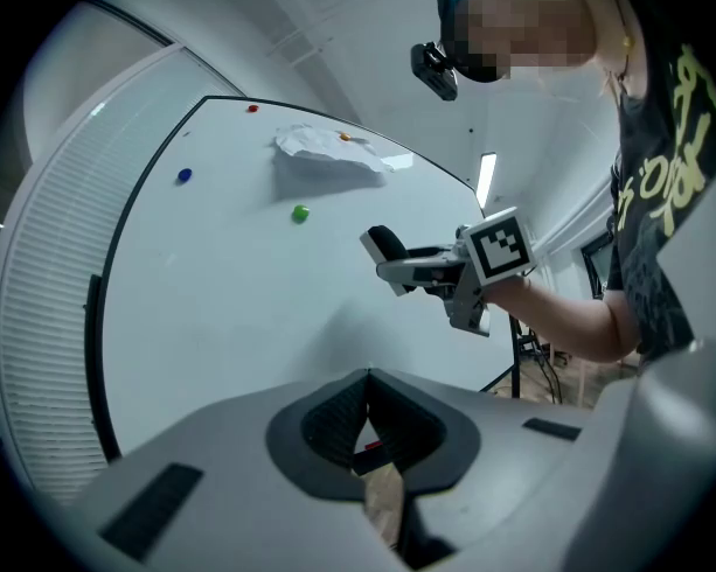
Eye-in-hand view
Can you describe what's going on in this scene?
A person wearing a dark T-shirt with yellow lettering and a head-mounted camera stands beside a large whiteboard in a bright indoor space. They are using a gripper with a black-and-white marker tag on it, which is holding a dark and white object near the board. Another gripper's dark jaws fill the bottom of the view.
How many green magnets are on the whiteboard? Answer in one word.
One
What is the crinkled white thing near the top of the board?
It is a crumpled sheet of white paper.
Is the crumpled white sheet near [331, 150] more than 200 millimetres from where the picture was taken? (Y/N)
Y
For this image, is the spot at [320, 370] less than 200 millimetres away from the camera? (Y/N)
N
Is the distance from the camera to the spot at [376, 312] smaller than the distance from the camera to the spot at [459, 253]? (Y/N)
N
